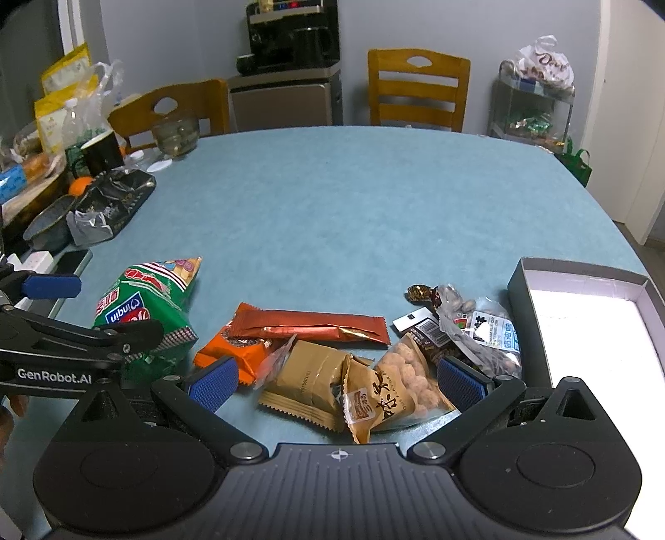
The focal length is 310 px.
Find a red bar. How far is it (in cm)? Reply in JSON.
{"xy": [312, 326], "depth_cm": 23.1}
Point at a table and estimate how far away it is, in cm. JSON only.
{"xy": [353, 199], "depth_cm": 39.2}
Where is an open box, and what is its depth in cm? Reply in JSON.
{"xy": [582, 315], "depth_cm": 24.0}
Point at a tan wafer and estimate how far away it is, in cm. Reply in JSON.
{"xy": [307, 378], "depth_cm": 19.1}
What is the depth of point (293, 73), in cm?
96.8
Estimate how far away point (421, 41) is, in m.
1.046
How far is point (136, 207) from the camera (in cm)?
41.9
